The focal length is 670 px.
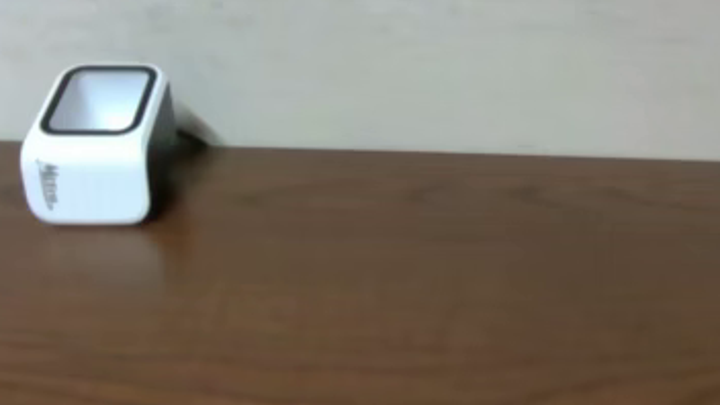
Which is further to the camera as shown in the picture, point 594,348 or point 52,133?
point 52,133

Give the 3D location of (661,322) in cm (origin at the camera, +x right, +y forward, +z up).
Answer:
(18.5, 38.8, -7.3)

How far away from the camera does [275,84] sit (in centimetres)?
60.1

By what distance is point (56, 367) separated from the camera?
366 millimetres

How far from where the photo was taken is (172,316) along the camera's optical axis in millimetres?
405

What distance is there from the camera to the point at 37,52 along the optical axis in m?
0.614

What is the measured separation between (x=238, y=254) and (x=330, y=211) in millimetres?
86

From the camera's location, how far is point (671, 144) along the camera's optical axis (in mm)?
586

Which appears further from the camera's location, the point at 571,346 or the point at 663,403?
the point at 571,346

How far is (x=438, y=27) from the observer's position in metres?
0.561

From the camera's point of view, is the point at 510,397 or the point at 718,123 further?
the point at 718,123

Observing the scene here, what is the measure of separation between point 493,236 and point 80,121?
0.308 meters

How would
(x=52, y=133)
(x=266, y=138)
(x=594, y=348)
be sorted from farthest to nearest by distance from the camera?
(x=266, y=138) → (x=52, y=133) → (x=594, y=348)

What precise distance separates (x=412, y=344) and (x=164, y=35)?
1.206 ft

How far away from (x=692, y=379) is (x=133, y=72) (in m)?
0.442

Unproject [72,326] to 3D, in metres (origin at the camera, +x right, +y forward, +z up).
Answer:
(-0.167, 0.399, -0.073)

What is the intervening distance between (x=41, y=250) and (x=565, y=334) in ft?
1.168

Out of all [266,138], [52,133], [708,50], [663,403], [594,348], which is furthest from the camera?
[266,138]

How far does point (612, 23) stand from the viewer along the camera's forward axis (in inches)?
21.38

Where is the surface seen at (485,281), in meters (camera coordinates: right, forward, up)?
(0.084, 0.431, -0.052)

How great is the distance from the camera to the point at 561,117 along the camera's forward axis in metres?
0.586

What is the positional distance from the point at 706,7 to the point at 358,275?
14.30 inches

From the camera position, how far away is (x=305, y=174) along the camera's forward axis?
0.578 meters
